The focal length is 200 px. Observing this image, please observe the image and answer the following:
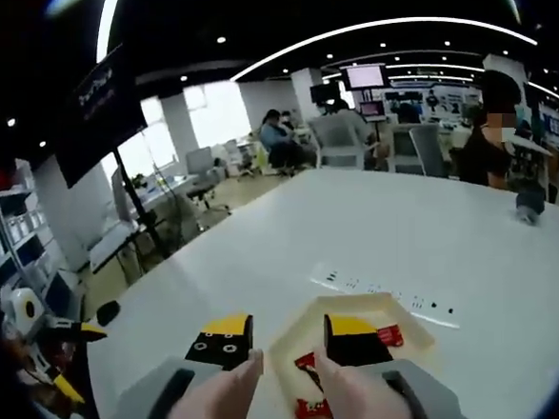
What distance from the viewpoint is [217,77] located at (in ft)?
14.352

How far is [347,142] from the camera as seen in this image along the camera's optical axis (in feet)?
5.214

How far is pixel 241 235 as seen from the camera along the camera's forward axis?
1.943ft

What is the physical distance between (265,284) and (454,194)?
631 mm

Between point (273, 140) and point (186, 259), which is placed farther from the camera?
point (273, 140)

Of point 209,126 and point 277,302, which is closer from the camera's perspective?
point 277,302

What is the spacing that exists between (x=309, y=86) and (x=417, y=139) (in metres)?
5.457

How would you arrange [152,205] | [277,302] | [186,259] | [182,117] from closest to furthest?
[277,302], [186,259], [152,205], [182,117]

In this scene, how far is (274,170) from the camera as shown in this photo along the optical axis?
3.851 metres

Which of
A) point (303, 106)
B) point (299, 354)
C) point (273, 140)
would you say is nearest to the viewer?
point (299, 354)

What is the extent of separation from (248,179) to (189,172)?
159.1 centimetres

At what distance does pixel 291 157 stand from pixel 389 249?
223.0 centimetres

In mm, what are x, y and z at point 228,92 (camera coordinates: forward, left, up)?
(4718, 1422, 3188)

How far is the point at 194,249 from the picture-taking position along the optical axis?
59.4 cm

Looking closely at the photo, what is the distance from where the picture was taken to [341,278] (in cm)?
34.6

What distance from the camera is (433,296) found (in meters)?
0.235

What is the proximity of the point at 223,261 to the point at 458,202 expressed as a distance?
0.700 metres

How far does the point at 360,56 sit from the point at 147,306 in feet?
20.496

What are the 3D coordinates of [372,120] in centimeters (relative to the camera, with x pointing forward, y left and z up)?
(212.9, -113.1, 111.9)

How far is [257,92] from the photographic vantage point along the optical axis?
5245 millimetres

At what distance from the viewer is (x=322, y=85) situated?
3.137 meters

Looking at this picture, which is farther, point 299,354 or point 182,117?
point 182,117

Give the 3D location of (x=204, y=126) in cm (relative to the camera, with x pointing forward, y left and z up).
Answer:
(450.8, 188.9, 209.9)
